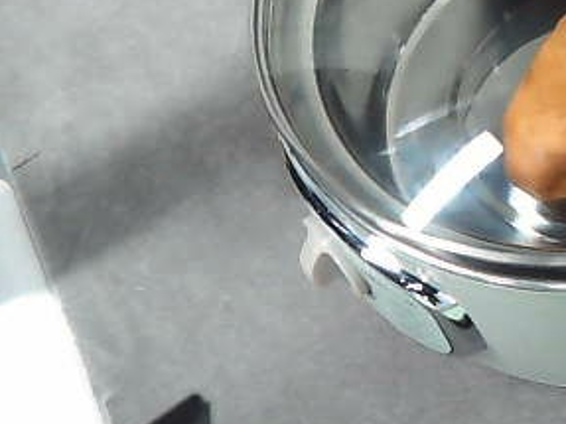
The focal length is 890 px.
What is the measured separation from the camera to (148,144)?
1.717 ft

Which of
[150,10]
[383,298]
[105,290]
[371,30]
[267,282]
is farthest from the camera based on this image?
[150,10]

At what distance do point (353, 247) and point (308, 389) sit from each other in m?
0.131

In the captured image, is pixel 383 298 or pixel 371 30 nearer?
pixel 383 298

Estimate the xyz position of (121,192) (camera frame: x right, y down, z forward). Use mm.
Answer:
(-90, -11, 517)

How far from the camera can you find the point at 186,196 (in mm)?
499

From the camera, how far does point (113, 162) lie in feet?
1.729

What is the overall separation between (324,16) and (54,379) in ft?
0.800

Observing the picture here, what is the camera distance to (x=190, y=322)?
46.4cm

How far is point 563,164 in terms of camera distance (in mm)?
323

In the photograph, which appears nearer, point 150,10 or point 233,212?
point 233,212

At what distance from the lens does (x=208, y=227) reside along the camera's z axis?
0.484 meters

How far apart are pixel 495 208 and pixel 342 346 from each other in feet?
0.344

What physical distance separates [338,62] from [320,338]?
13.9 centimetres

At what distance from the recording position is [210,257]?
47.6cm

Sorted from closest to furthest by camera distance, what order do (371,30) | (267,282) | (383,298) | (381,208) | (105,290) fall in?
(381,208) → (383,298) → (371,30) → (267,282) → (105,290)

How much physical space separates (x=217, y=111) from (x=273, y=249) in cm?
9.7

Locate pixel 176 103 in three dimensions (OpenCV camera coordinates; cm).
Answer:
(-6.1, -6.3, 52.9)

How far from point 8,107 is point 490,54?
309mm

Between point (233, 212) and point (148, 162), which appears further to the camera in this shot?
point (148, 162)

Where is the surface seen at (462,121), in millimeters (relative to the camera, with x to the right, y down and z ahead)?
(83, -42, 409)

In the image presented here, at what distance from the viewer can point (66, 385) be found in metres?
0.476

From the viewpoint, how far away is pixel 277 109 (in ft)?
1.080
